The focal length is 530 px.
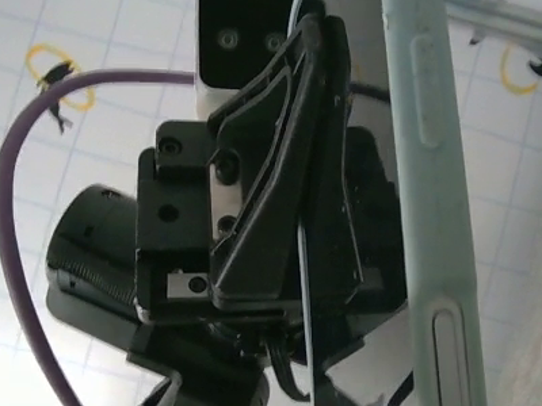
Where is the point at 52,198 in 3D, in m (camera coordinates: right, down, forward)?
(-0.295, -0.005, 0.750)

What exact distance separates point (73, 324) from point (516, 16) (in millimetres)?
680

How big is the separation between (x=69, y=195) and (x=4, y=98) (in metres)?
0.162

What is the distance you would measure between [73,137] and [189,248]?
2.073ft

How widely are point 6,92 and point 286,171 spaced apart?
748mm

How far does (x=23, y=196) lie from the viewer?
75.2 centimetres

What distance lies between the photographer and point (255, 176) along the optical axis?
169 mm

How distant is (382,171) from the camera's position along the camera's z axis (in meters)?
0.130

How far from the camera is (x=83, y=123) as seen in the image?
75.8 centimetres

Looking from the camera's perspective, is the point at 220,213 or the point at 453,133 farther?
the point at 220,213

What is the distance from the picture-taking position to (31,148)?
759 mm

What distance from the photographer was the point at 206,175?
0.189 m

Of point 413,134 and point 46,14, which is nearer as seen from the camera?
point 413,134

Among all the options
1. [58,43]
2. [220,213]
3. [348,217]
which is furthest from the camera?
[58,43]

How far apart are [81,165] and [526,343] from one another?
61.2cm

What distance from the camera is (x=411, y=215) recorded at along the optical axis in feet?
0.237

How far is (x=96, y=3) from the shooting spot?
773 millimetres

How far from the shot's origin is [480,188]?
0.702 meters

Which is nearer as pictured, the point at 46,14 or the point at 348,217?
the point at 348,217

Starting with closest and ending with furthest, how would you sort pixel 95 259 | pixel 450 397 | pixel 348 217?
1. pixel 450 397
2. pixel 348 217
3. pixel 95 259

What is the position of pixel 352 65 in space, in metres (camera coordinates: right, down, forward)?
(0.019, -0.032, 0.124)

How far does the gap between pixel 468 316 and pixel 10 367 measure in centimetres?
79.0

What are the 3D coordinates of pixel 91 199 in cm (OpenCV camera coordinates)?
(-8.6, -0.1, 26.5)
